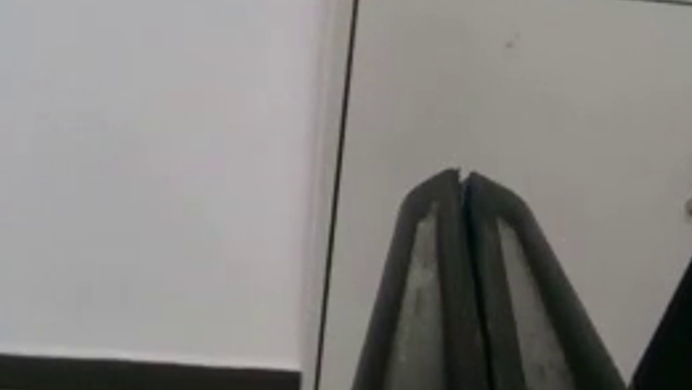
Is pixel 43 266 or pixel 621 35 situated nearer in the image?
pixel 621 35

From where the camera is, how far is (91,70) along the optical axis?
2.769ft

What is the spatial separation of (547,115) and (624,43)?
0.059 metres

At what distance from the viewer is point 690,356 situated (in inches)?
32.35

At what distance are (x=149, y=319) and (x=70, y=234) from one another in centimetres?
15.7

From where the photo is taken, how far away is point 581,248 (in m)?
0.578

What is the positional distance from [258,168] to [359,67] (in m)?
0.452

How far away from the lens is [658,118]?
0.510 m

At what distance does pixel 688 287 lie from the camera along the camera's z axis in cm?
88.1

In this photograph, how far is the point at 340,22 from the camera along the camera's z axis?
17.68 inches

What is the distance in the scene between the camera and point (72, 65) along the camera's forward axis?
841 mm

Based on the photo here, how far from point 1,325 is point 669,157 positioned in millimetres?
855

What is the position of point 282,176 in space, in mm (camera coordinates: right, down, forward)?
(-65, -19, 921)

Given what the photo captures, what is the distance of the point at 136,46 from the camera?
82.5 centimetres

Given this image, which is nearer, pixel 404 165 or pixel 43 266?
pixel 404 165

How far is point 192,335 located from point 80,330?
136 millimetres

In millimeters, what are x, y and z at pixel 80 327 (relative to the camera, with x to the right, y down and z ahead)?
(-326, 164, 1084)

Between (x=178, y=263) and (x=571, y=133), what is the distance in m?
0.605

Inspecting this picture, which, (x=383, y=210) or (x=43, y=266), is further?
(x=43, y=266)

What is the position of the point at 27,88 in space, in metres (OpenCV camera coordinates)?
(-0.305, -0.102, 0.860)

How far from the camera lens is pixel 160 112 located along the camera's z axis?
34.29 inches
